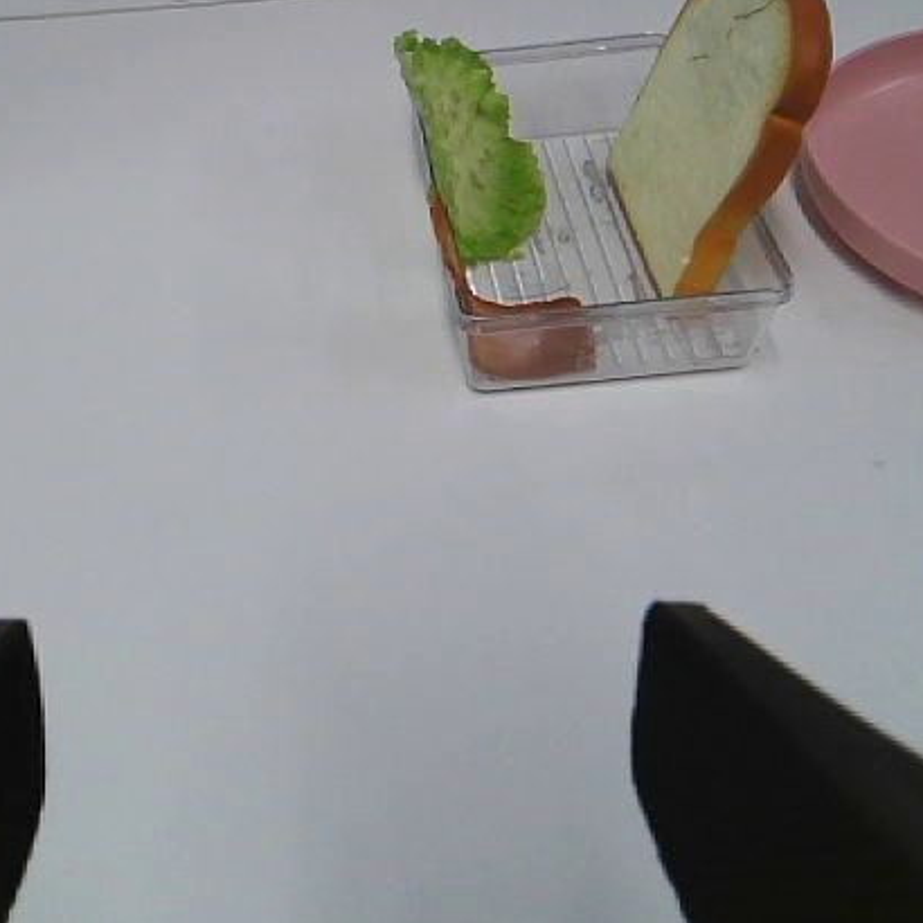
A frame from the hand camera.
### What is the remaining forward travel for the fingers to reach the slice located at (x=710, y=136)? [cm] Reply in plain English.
It's 37.0cm.

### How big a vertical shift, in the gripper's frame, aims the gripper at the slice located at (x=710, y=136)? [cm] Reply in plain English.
Approximately 0.9cm up.

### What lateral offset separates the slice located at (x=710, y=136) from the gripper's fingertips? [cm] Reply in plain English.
Around 16.4cm right.

